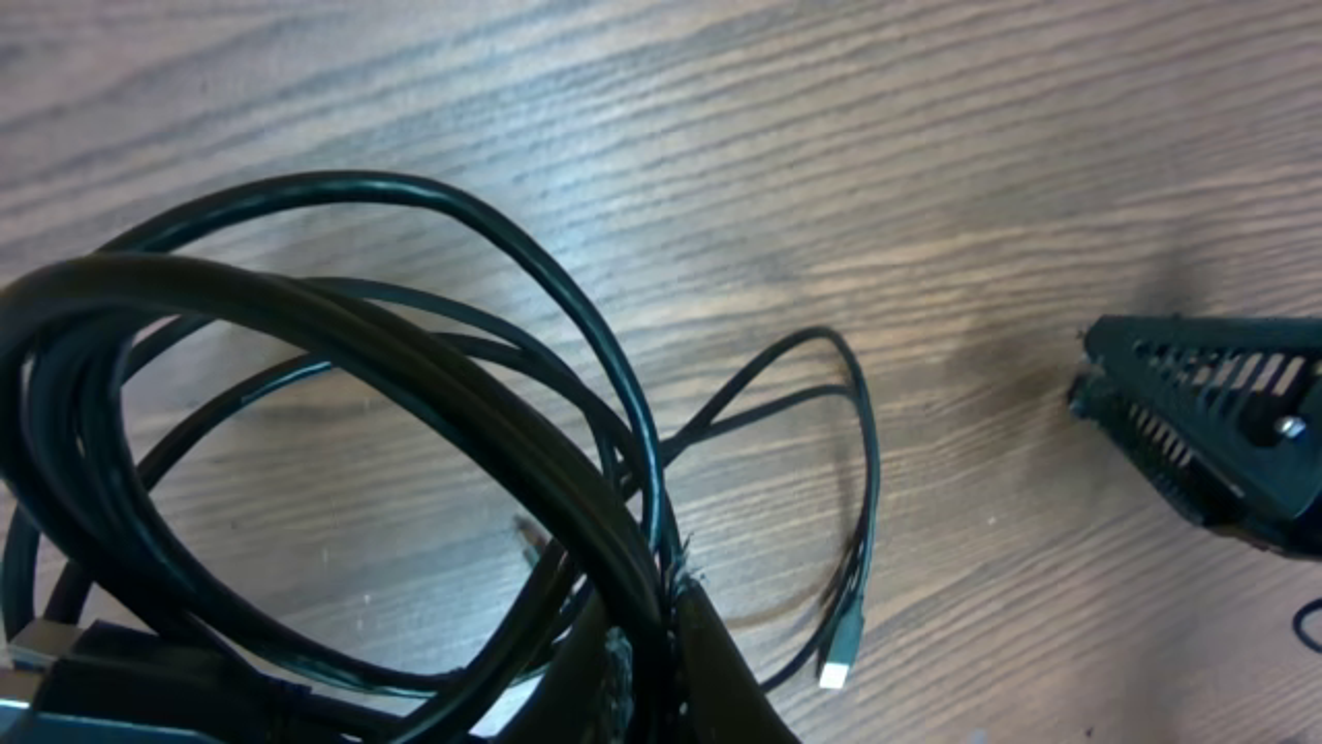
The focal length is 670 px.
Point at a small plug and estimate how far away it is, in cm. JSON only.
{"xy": [847, 639], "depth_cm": 31.4}
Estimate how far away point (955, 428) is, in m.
0.318
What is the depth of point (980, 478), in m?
0.326
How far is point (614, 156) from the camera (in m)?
0.255
